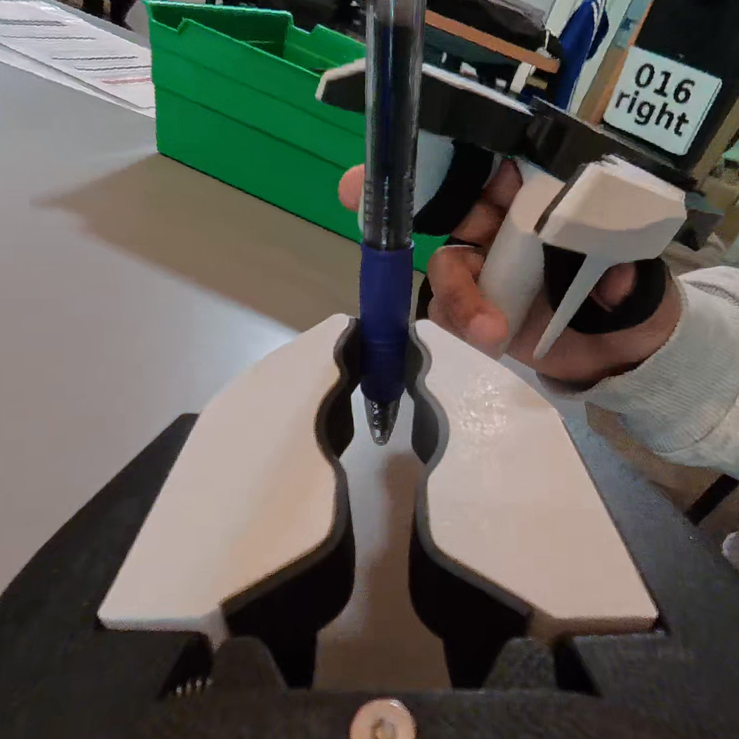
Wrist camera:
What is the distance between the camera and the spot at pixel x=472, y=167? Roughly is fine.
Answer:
20 cm
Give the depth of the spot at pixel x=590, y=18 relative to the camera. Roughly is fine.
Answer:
179 cm
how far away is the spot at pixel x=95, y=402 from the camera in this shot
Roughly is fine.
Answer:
23 cm
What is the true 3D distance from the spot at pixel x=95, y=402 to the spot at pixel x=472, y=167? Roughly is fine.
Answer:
18 cm
